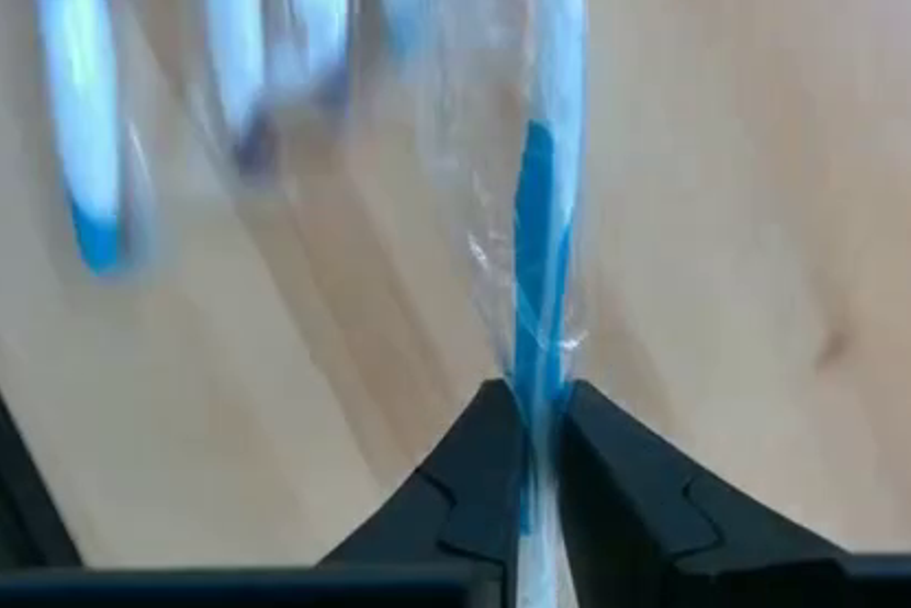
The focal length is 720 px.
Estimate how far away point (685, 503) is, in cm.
6.8
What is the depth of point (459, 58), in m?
0.160
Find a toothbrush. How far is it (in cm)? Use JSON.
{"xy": [77, 36], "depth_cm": 15.7}
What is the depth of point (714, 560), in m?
0.058
